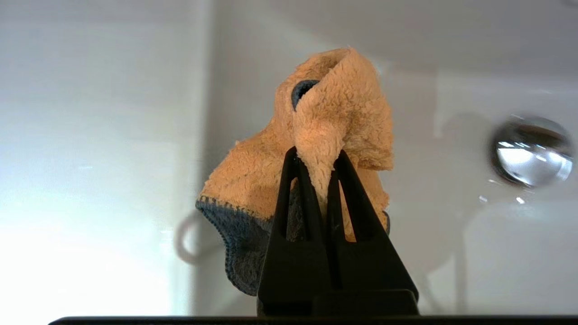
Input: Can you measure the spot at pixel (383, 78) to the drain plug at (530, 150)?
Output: 16.2 centimetres.
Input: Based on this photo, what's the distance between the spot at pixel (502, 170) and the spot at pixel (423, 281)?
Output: 13.7 centimetres.
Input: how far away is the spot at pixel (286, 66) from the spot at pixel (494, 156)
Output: 23.3 centimetres.
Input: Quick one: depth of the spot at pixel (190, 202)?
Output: 28.7 centimetres.
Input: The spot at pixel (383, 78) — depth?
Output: 31.1 centimetres.
